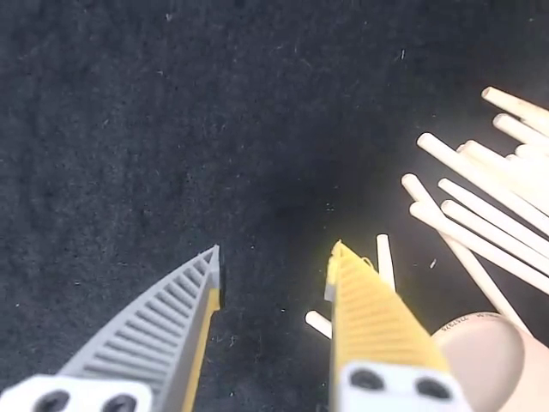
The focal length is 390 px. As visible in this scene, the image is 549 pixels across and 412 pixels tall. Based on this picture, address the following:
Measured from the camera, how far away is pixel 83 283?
0.496 ft

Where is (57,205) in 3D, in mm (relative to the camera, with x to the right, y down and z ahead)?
(-76, 2, 143)

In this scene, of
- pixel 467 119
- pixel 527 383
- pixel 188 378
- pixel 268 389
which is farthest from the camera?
pixel 268 389

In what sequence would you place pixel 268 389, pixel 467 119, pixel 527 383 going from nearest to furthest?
pixel 527 383
pixel 467 119
pixel 268 389

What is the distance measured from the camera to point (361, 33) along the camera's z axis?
0.13m

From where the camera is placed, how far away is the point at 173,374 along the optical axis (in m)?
0.08

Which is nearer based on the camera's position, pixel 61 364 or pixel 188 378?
pixel 188 378

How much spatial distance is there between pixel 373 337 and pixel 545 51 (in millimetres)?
119

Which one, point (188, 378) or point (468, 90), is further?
point (468, 90)

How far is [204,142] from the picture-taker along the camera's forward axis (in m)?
0.14

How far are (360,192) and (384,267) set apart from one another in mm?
31

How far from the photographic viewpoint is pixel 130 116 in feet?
0.45

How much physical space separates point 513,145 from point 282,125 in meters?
0.09

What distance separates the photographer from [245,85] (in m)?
0.14

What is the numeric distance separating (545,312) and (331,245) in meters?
0.09

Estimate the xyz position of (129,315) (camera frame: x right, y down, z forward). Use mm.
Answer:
(-33, 28, 95)

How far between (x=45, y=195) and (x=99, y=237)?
24 millimetres

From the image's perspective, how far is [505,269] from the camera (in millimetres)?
152

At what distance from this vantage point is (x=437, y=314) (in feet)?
0.52

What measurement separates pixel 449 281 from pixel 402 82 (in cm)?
8.0

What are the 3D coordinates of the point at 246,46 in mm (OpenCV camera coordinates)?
(-6, -52, 132)

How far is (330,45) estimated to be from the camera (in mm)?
133
